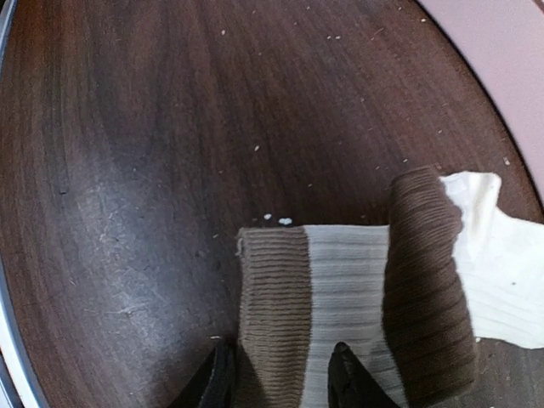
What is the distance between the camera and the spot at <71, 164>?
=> 101 mm
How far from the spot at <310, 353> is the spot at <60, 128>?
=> 145 mm
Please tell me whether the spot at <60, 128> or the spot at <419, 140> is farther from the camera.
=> the spot at <419, 140>
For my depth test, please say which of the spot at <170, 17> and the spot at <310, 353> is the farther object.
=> the spot at <170, 17>
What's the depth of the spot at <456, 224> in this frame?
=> 85 mm
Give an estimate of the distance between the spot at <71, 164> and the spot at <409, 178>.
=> 133 mm
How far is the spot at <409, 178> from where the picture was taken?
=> 91 mm
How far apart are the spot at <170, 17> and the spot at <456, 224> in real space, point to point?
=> 167 mm
